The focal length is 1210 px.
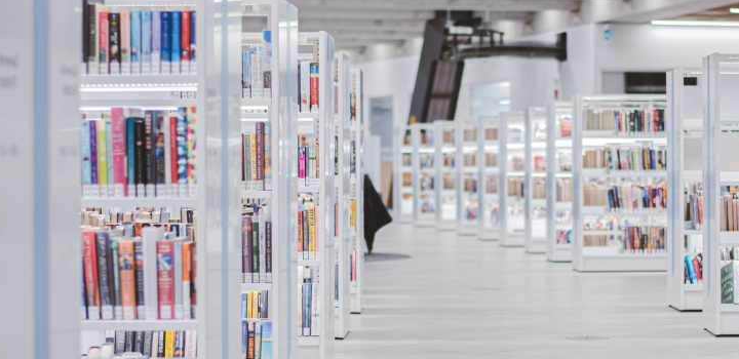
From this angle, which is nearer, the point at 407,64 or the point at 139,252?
the point at 139,252

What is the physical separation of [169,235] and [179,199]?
5.8 inches

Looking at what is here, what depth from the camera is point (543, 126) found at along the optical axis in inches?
705

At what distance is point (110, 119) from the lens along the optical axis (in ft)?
14.9

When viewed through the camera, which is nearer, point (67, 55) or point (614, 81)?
point (67, 55)

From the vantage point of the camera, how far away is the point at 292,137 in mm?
6277

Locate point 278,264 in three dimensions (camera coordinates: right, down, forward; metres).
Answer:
(-0.43, 0.40, 5.80)

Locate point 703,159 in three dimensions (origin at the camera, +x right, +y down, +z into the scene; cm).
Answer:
(259, -16, 917)

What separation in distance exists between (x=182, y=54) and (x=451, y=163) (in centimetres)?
1870

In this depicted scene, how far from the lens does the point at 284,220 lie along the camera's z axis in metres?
6.05

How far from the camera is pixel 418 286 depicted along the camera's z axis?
41.7 ft

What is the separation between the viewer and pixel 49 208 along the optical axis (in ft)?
10.8

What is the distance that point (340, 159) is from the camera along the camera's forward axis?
27.3 feet

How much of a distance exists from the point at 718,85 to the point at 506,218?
962 centimetres

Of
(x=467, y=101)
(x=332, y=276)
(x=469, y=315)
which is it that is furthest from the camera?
(x=467, y=101)

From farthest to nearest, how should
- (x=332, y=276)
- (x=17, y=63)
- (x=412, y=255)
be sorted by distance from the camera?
1. (x=412, y=255)
2. (x=332, y=276)
3. (x=17, y=63)

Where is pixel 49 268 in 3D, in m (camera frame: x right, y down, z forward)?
(-0.84, 0.24, 3.29)

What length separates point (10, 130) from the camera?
10.1ft

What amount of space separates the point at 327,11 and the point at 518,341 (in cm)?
1191

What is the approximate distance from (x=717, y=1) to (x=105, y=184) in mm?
12294

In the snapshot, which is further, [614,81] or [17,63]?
[614,81]

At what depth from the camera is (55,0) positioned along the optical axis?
3.32 metres

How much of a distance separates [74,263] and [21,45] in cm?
67
